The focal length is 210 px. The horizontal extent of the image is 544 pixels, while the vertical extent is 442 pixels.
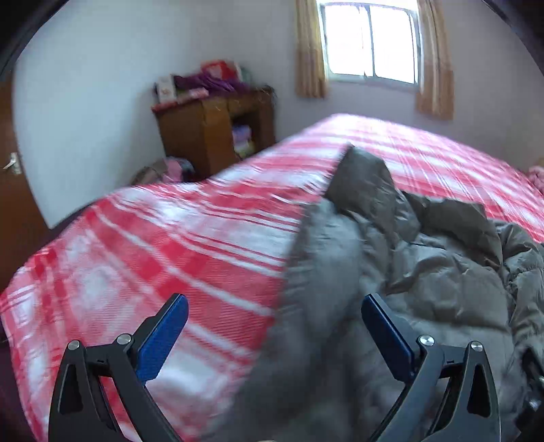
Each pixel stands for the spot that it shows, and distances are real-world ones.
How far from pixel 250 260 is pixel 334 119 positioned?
1083 mm

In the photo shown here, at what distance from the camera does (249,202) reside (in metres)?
0.299

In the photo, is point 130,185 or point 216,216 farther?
point 130,185

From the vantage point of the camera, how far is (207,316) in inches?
6.48

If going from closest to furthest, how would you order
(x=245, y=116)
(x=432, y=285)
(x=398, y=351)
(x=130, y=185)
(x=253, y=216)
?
(x=398, y=351) → (x=432, y=285) → (x=253, y=216) → (x=130, y=185) → (x=245, y=116)

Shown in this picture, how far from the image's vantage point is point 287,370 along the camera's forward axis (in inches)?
4.23

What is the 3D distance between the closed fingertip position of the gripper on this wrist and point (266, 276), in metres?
0.065

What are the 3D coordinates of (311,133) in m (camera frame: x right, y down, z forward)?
(0.129, -0.344, 0.655)

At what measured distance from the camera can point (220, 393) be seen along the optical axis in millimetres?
113

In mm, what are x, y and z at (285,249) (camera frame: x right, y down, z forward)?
(12, 16, 221)

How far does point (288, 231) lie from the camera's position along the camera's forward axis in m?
0.243

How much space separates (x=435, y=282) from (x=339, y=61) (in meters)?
2.329

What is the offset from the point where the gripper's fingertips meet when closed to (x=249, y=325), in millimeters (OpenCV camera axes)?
(-20, 39, 28)

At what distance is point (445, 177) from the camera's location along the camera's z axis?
369mm

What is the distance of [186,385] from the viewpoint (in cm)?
11.7

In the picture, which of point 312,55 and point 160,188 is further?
point 312,55

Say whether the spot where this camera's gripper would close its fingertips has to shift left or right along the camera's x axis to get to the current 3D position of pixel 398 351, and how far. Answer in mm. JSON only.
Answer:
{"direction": "right", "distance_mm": 51}

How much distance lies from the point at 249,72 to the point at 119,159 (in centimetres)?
170.0

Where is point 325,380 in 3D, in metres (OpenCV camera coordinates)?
(0.032, 0.092, 0.106)

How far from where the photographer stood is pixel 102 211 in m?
0.314

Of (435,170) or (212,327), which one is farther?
(435,170)

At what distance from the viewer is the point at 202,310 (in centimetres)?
16.8

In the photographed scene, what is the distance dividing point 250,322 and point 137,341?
10.9 cm

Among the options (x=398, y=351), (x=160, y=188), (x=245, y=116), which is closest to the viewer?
(x=398, y=351)

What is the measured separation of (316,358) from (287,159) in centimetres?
40.8

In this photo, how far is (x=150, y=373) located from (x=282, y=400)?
0.258 ft

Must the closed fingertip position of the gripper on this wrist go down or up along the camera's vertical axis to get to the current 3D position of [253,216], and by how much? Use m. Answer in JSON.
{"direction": "up", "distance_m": 0.058}
